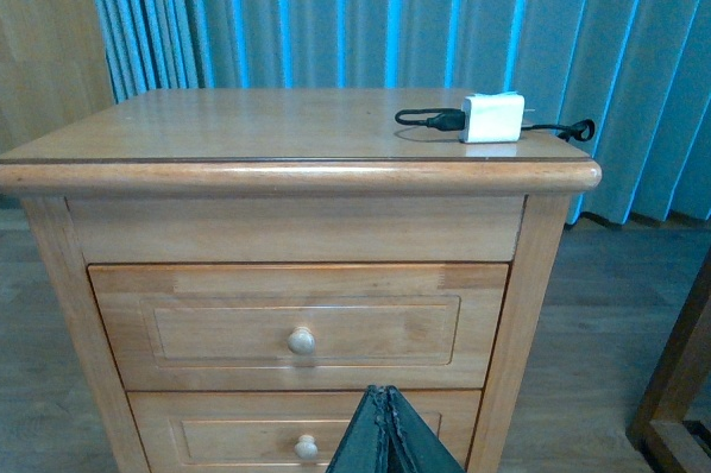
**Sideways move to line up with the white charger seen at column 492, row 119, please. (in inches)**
right 5.0 inches

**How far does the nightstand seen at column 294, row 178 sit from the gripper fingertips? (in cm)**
28.4 centimetres

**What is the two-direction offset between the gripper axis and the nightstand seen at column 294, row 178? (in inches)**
left 1.5 inches and down 1.5 inches

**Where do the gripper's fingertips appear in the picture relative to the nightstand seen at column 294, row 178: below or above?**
below

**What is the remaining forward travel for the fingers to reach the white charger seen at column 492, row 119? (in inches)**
13.5 inches

